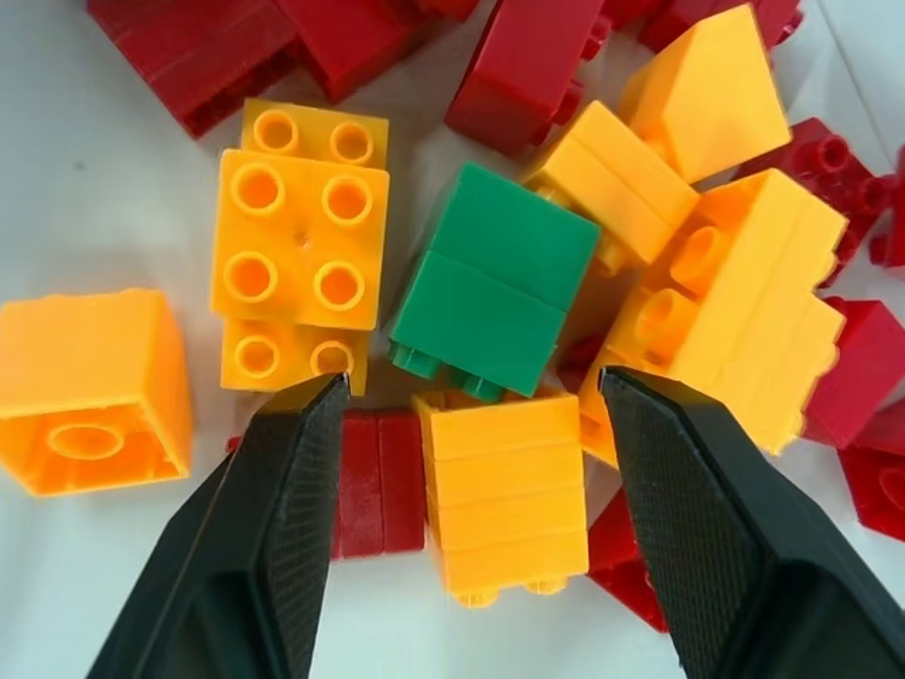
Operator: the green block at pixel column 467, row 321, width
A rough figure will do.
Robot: Roughly 3 cm.
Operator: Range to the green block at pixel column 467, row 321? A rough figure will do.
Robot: Roughly 11 cm.
